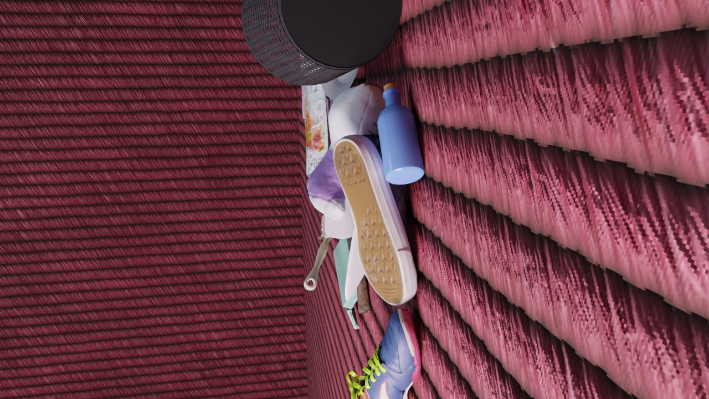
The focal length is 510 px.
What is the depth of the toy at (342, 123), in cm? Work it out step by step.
Opposite edges: (364, 84), (324, 214)
Actual span parallel to the image plane ≈ 20.3 cm
Span in pixels = √((364 - 324)² + (214 - 84)²) = 136 px
Distance from the camera = focal length · actual span / span in pixels = 510 · 20.3 / 136 = 76.1 cm
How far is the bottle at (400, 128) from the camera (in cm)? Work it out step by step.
Opposite edges: (388, 83), (407, 184)
Actual span parallel to the image plane ≈ 12.8 cm
Span in pixels = √((407 - 388)² + (184 - 83)²) = 103 px
Distance from the camera = focal length · actual span / span in pixels = 510 · 12.8 / 103 = 63.4 cm
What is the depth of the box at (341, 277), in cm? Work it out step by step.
Opposite edges: (342, 239), (353, 328)
Actual span parallel to the image plane ≈ 20.3 cm
Span in pixels = √((353 - 342)² + (328 - 239)²) = 90 px
Distance from the camera = focal length · actual span / span in pixels = 510 · 20.3 / 90 = 115.0 cm
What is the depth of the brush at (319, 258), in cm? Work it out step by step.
Opposite edges: (325, 216), (305, 288)
Actual span parallel to the image plane ≈ 17.6 cm
Span in pixels = √((325 - 305)² + (288 - 216)²) = 75 px
Distance from the camera = focal length · actual span / span in pixels = 510 · 17.6 / 75 = 119.7 cm
